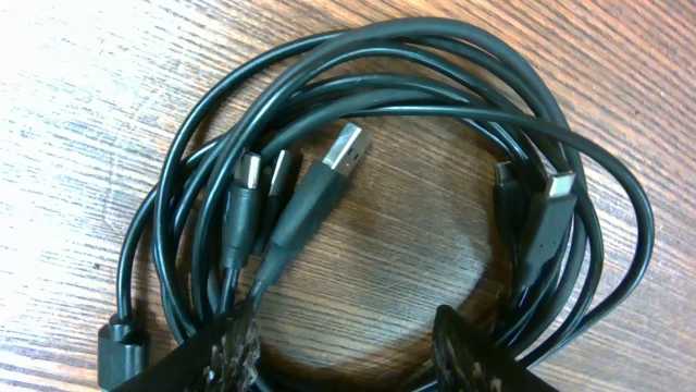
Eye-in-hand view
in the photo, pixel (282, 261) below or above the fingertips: Above
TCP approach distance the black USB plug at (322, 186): 1.2 centimetres
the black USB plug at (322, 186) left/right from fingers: 0.6 centimetres to the left
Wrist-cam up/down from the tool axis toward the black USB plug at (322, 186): Up
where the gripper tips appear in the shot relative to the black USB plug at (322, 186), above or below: Below
